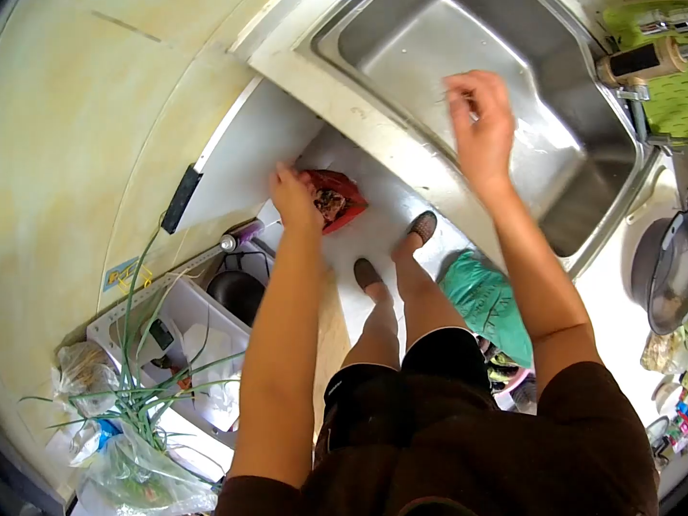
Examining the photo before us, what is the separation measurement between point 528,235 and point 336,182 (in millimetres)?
890

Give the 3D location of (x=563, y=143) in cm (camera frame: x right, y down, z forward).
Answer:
(50.8, -27.3, 51.7)

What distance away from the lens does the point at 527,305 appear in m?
0.310

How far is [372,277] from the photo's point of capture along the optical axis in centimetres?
122.1

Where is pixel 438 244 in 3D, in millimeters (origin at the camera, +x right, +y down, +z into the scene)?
(388, -56, 1178)

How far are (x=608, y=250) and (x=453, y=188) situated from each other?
1.144 feet

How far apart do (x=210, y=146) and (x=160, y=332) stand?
0.583 m

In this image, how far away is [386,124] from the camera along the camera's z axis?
1.291 feet

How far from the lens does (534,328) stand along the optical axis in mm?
312

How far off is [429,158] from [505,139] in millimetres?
163

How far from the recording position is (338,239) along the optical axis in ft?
4.276

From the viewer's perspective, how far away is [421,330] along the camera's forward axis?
0.653m

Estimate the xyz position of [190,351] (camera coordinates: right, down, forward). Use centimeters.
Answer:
(-44.4, 26.2, 73.4)

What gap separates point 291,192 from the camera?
411 mm

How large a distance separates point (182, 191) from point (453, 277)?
98.6 cm

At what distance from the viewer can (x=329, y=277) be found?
1.211 meters

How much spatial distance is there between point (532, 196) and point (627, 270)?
282 mm

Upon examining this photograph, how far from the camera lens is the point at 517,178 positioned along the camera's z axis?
22.80 inches
